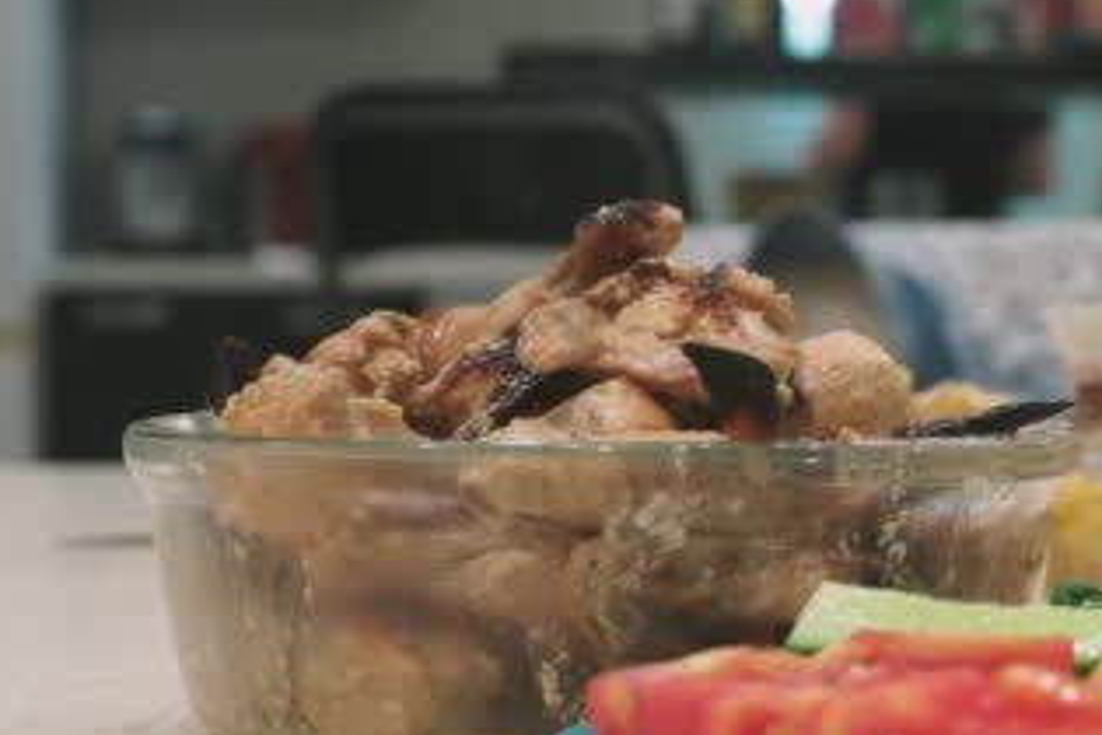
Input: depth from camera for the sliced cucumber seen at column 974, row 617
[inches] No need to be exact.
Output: 35 inches
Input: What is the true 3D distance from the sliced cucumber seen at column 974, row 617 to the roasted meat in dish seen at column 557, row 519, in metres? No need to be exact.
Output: 0.10 metres
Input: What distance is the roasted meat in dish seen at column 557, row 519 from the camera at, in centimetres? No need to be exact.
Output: 94 centimetres
